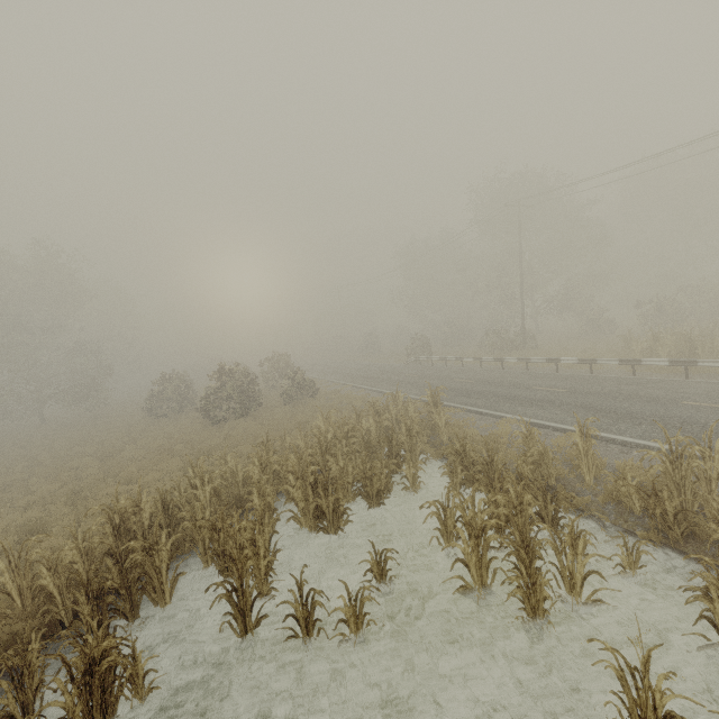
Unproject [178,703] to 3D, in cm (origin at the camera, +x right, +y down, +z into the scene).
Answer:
(-275, 522, 545)

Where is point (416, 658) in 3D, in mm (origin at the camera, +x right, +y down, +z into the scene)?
(911, 4808, 5773)

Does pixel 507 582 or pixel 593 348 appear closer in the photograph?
pixel 507 582

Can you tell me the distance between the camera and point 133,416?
30062mm

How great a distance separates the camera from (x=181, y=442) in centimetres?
1888

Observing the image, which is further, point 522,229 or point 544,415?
point 522,229

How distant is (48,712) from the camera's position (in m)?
5.50

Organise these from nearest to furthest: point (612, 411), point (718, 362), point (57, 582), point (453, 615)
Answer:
point (453, 615) < point (57, 582) < point (612, 411) < point (718, 362)

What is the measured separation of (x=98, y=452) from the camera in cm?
1936

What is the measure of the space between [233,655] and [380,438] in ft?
22.2

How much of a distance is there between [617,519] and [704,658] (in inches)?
98.3

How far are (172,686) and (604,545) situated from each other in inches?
321

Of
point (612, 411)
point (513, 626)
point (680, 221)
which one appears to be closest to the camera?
point (513, 626)

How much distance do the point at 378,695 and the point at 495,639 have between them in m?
2.08

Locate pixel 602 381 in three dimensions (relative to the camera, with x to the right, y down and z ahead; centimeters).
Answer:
(1107, 100, 1636)

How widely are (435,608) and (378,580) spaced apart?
1.18 m

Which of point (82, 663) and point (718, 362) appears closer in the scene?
point (82, 663)

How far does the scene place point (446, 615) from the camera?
21.4 ft
